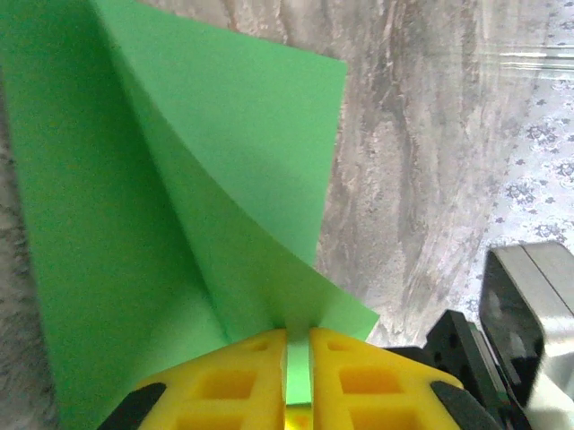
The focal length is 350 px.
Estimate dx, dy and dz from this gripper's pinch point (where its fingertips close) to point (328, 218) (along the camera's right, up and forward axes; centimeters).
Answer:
(1.4, 3.4, 5.6)

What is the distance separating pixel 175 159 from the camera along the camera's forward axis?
0.245 feet

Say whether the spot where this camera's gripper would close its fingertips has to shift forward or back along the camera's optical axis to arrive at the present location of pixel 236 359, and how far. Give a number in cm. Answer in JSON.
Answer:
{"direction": "back", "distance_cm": 2.1}

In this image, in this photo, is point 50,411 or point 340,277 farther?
point 340,277

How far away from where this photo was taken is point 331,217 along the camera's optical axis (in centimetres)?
15.0

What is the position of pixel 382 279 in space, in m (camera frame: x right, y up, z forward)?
(0.060, -0.042, 0.232)

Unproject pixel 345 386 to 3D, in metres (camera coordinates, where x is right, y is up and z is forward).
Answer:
(0.011, -0.034, 0.069)

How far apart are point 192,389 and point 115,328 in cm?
2.8

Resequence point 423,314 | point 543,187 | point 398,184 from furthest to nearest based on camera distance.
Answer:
point 543,187
point 423,314
point 398,184

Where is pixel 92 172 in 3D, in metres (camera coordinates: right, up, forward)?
(-0.037, 0.008, 0.066)

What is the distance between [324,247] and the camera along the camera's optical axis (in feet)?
0.504

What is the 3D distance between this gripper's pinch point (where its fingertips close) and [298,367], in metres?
0.006

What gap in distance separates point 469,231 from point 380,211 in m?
0.345

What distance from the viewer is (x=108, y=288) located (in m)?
0.075

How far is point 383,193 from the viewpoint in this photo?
189 millimetres

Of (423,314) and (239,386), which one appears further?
(423,314)

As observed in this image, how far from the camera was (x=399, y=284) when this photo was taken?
26.8 cm

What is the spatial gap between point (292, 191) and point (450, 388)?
7.7 cm

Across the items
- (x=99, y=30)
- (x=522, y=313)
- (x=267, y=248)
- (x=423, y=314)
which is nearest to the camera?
(x=99, y=30)

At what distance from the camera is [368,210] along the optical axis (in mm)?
179

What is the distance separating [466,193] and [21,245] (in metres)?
0.399

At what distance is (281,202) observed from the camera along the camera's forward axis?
0.389ft

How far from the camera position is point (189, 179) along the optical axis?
77 mm

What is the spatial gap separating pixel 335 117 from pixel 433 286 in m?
0.311

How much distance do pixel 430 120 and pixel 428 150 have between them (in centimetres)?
2.1

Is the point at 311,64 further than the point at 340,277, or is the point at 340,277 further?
the point at 340,277

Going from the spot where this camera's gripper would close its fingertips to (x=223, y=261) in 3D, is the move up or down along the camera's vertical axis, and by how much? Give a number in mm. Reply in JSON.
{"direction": "up", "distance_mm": 24}
